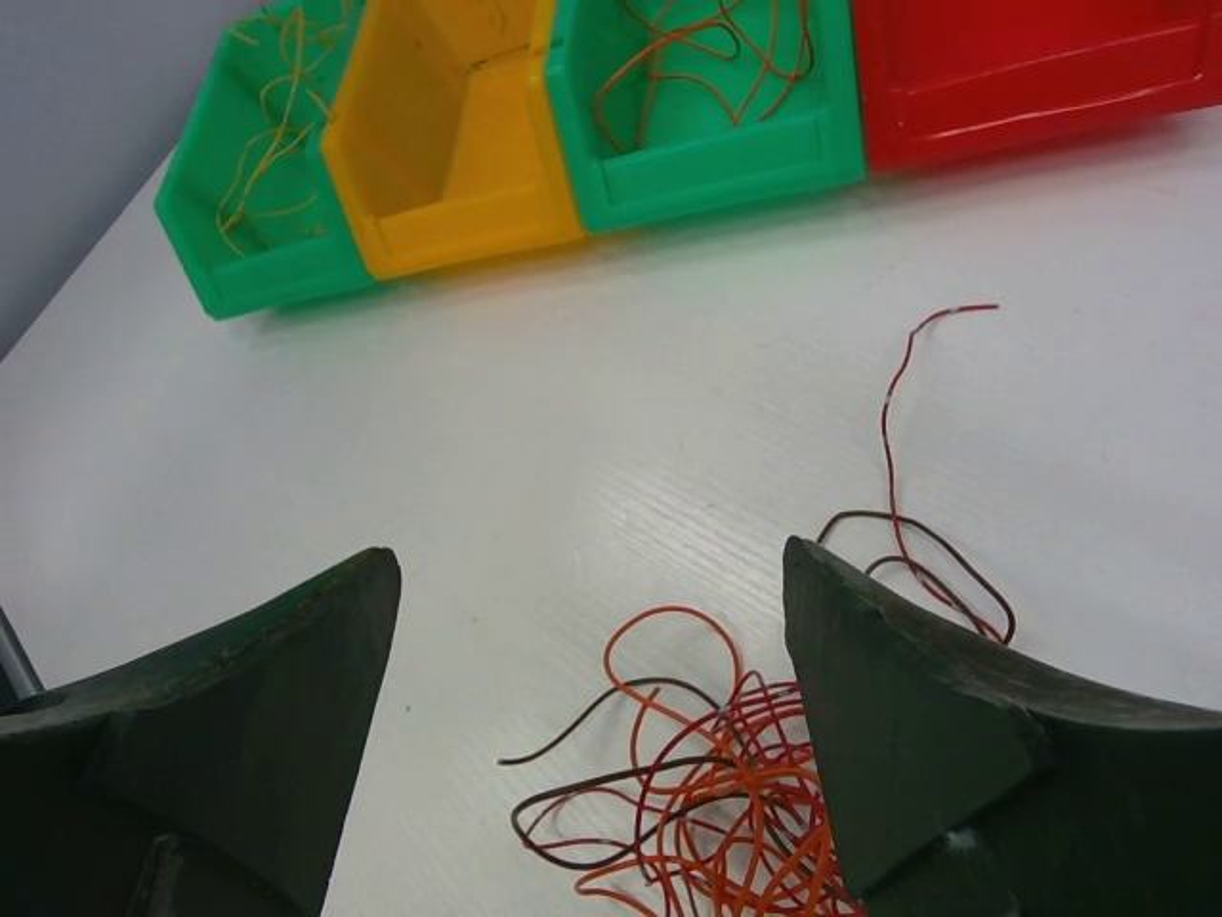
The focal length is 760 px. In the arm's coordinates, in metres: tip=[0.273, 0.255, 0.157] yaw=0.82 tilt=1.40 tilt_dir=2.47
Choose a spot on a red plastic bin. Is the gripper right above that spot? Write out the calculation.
Red plastic bin: at (965, 77)
Going straight down, the gripper lands at: (754, 694)
Offset right in the image ≈ 0.111 m
Offset up in the image ≈ 0.194 m
Image right, in the arm's axes = (cos(yaw), sin(yaw)) = (cos(0.82), sin(0.82)) = (0.682, 0.731)
Image up, in the arm's axes = (-sin(yaw), cos(yaw)) = (-0.731, 0.682)
Move = offset right · image right + offset up · image up = 0.111 · (0.682, 0.731) + 0.194 · (-0.731, 0.682) = (-0.066, 0.213) m
Target = tip + move = (0.273, 0.255) + (-0.066, 0.213) = (0.207, 0.468) m
Length of the move = √((-0.066)² + 0.213²) = 0.223 m
Lined up (within 0.02 m)? 0.223 ≥ 0.02, so no
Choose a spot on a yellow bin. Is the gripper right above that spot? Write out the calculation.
Yellow bin: at (443, 153)
Going straight down, the gripper lands at: (754, 694)
Offset right in the image ≈ -0.143 m
Offset up in the image ≈ 0.311 m
Image right, in the arm's axes = (cos(yaw), sin(yaw)) = (cos(0.82), sin(0.82)) = (0.682, 0.731)
Image up, in the arm's axes = (-sin(yaw), cos(yaw)) = (-0.731, 0.682)
Move = offset right · image right + offset up · image up = -0.143 · (0.682, 0.731) + 0.311 · (-0.731, 0.682) = (-0.325, 0.108) m
Target = tip + move = (0.273, 0.255) + (-0.325, 0.108) = (-0.052, 0.363) m
Length of the move = √((-0.325)² + 0.108²) = 0.342 m
Lined up (within 0.02 m)? 0.342 ≥ 0.02, so no
